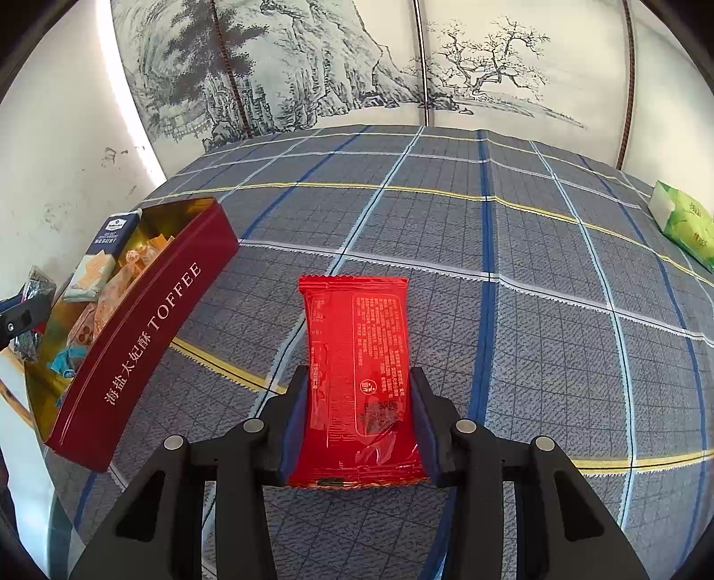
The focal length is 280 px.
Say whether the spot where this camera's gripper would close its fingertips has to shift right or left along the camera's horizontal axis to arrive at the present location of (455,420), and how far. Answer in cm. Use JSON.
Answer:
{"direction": "right", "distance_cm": 3.1}

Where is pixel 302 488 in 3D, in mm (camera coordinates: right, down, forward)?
(-25, 83, 100)

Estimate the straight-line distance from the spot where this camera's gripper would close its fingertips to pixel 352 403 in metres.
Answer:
0.024

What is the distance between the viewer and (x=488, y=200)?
226mm

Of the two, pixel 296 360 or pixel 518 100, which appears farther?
pixel 518 100

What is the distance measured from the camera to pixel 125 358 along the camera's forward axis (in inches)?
4.94

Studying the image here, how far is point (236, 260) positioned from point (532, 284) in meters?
0.227

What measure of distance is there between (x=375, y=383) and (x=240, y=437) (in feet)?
0.199

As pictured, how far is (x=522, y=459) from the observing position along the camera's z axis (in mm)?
62

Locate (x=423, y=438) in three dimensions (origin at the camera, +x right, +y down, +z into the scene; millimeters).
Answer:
(22, 46, 83)

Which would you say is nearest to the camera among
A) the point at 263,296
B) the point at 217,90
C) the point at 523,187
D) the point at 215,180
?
the point at 263,296

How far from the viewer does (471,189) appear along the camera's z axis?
245mm

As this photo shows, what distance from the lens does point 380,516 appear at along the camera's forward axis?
8.9cm

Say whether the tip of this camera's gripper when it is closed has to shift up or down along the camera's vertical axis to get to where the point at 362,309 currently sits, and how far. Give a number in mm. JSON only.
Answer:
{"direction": "up", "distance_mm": 33}

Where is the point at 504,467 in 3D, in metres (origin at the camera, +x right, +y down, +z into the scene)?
(0.043, 0.048, 0.061)

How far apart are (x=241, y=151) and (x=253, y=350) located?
0.512m

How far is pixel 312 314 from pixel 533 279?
0.476 feet

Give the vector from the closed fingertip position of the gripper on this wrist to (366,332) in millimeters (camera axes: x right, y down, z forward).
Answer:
(3, -22, 0)

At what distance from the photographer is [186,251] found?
16.8 centimetres

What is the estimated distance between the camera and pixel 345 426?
10.1 cm

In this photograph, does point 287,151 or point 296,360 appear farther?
point 287,151

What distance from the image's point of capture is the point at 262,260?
0.208 metres

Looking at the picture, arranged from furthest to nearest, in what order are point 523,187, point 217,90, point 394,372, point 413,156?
point 217,90
point 413,156
point 523,187
point 394,372

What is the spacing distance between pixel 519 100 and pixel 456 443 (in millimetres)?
655

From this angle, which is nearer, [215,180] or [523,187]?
[523,187]

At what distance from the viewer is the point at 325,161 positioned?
0.335 m

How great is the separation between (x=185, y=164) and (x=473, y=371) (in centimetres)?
107.3
